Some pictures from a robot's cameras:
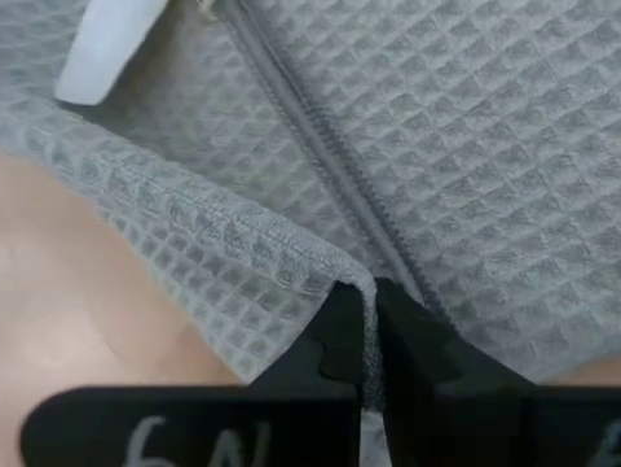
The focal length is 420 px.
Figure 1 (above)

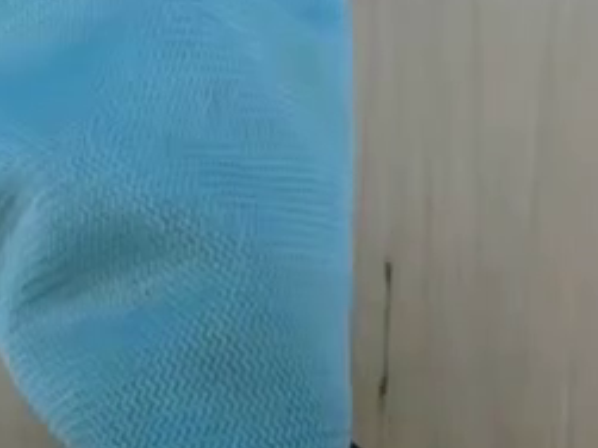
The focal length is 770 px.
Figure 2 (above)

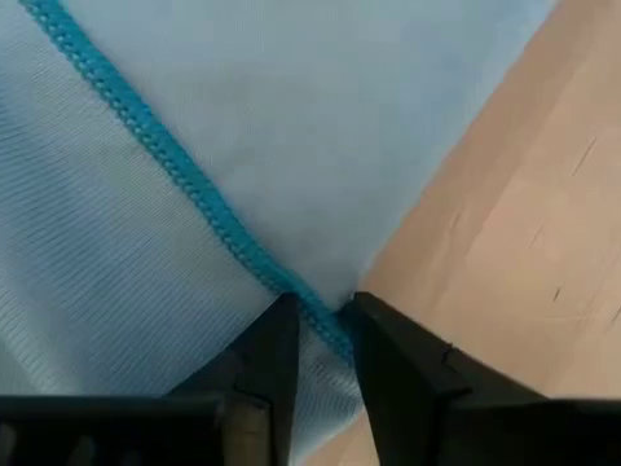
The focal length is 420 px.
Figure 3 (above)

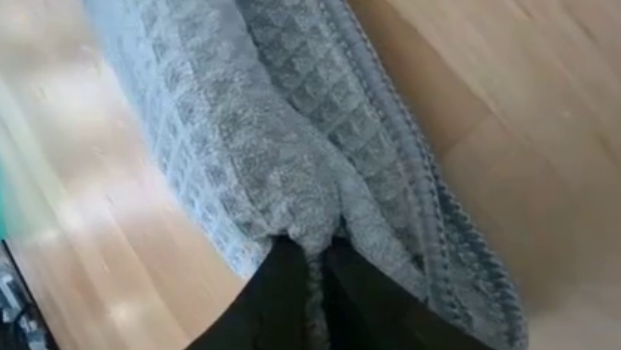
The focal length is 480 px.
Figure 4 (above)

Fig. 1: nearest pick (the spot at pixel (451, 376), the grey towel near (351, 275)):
The spot at pixel (451, 376)
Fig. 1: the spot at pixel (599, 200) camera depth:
10 cm
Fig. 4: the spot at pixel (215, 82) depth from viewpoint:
12 cm
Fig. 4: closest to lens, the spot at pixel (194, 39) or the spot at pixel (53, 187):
The spot at pixel (194, 39)
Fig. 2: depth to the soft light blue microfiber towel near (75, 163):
8 cm
